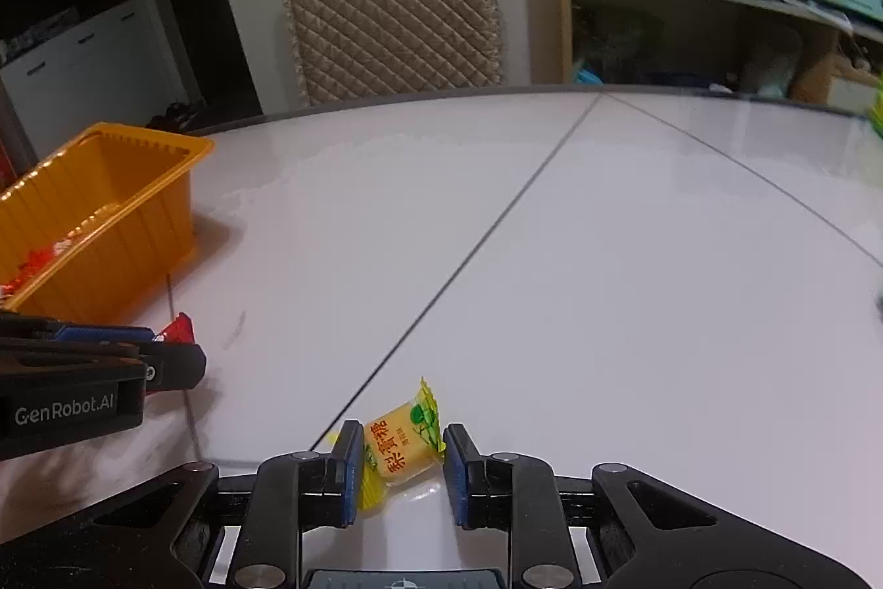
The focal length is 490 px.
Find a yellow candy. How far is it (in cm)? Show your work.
Location: (400, 443)
Endpoints: (372, 420), (416, 474)
Size in the image = √((416 − 372)² + (474 − 420)²) = 70 px
Real size ≈ 2.1 cm
Distance from the camera = focal length × real size / size in the image = 490 × 2.1 / 70 = 14.7 cm
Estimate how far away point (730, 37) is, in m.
0.894
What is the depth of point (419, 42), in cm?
87.5
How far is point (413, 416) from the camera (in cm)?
14.7
